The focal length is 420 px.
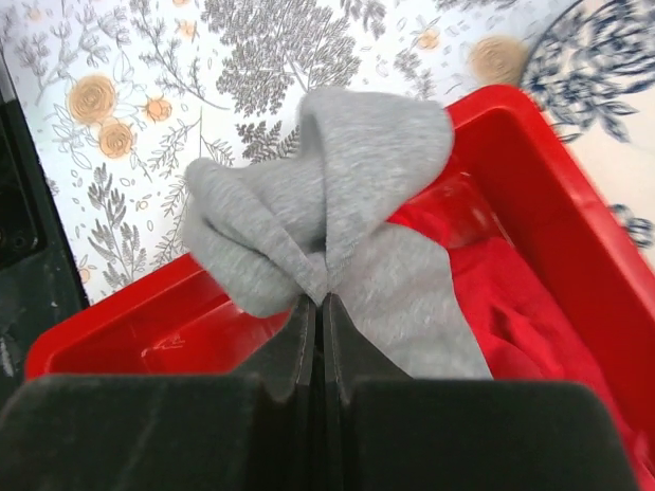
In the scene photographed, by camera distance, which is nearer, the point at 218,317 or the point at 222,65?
the point at 218,317

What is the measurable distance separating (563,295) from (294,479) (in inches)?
8.96

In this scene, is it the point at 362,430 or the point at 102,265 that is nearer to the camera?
the point at 362,430

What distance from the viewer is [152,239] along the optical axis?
29.6 centimetres

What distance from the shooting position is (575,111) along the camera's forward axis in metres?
0.27

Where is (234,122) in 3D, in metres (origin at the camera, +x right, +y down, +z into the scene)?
(-0.068, -0.090, 0.304)

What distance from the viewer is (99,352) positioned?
23.3cm

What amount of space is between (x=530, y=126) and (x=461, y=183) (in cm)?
7.5

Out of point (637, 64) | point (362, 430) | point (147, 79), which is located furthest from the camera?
point (147, 79)

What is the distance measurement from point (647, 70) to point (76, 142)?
1.323ft

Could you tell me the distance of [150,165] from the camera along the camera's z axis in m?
0.30

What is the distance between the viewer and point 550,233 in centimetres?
22.4

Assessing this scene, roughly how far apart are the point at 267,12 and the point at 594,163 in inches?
10.03

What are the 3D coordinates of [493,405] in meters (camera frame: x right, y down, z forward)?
(0.013, 0.013, 0.033)

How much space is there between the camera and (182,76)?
313 millimetres

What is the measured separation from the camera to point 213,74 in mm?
311

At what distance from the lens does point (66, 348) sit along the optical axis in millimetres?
209

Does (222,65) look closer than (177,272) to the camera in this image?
No

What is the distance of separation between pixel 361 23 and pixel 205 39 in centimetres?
11.8

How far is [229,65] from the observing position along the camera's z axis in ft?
1.02

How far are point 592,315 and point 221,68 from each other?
29.5cm

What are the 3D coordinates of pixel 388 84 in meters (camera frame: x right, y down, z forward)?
(0.044, -0.115, 0.296)

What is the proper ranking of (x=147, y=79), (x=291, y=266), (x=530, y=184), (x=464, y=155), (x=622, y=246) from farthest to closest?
(x=147, y=79) → (x=464, y=155) → (x=530, y=184) → (x=622, y=246) → (x=291, y=266)
